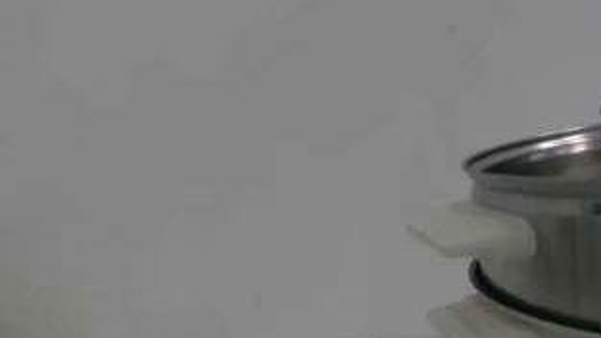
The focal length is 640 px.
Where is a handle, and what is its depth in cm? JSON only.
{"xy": [469, 229], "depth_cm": 33.8}
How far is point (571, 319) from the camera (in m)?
0.30
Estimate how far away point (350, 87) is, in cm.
66.7
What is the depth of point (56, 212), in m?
0.74
